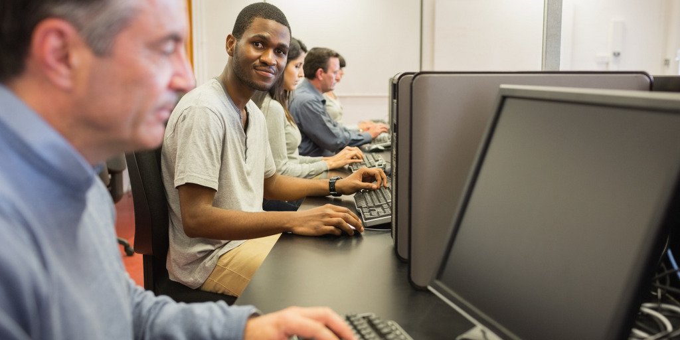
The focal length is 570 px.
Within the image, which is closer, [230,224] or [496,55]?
[230,224]

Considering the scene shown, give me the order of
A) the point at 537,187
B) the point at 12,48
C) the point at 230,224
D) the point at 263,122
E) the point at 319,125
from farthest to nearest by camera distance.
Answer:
the point at 319,125 → the point at 263,122 → the point at 230,224 → the point at 537,187 → the point at 12,48

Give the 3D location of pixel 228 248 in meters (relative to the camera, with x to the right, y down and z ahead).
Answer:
(-0.29, 0.20, 1.47)

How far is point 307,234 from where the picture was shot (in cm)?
127

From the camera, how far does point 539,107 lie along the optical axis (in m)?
0.68

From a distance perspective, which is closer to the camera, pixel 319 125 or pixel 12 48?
pixel 12 48

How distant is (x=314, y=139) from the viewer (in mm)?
3273

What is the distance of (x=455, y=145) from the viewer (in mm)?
917

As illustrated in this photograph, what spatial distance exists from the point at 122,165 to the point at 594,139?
89.7 inches

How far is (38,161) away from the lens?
0.49m

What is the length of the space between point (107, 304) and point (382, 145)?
2.65m

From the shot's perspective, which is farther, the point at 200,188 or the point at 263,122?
the point at 263,122

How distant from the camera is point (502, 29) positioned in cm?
530

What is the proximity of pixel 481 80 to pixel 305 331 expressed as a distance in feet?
1.56

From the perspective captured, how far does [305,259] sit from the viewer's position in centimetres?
111

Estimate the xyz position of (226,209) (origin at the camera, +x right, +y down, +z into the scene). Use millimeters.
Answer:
(-278, 96, 1388)

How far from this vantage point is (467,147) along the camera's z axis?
0.92 meters

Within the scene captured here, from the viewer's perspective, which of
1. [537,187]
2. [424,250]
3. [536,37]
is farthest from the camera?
[536,37]

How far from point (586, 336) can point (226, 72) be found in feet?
4.19

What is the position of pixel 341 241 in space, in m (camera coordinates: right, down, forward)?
(0.00, 0.16, 1.24)

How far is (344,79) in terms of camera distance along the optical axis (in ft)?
18.9

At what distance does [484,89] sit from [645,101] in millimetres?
381

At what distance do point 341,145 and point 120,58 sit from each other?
8.93 feet
